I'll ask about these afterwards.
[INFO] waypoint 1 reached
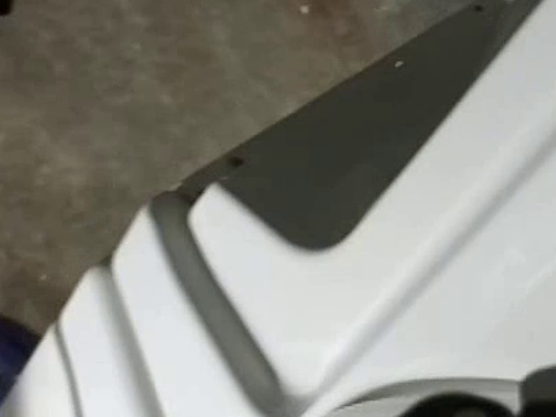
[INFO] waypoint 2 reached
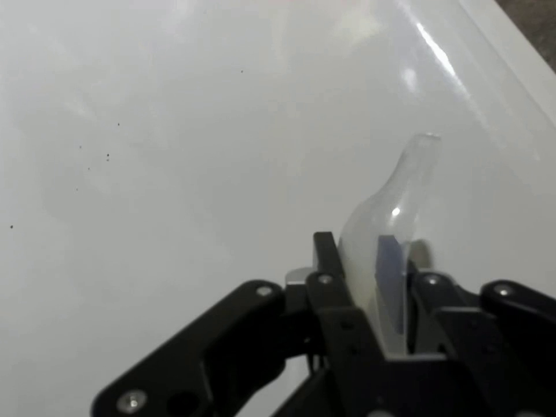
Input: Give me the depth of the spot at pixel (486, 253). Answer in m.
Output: approximately 0.184 metres
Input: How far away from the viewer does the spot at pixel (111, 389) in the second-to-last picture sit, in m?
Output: approximately 0.530 metres
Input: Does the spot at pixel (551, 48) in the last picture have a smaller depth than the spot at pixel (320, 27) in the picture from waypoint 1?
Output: yes
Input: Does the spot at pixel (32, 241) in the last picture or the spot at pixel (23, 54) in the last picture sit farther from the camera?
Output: the spot at pixel (23, 54) in the last picture
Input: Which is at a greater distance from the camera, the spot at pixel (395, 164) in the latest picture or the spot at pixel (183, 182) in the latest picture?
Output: the spot at pixel (183, 182) in the latest picture
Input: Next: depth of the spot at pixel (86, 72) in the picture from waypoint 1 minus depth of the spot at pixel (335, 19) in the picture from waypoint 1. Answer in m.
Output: approximately 0.351 metres
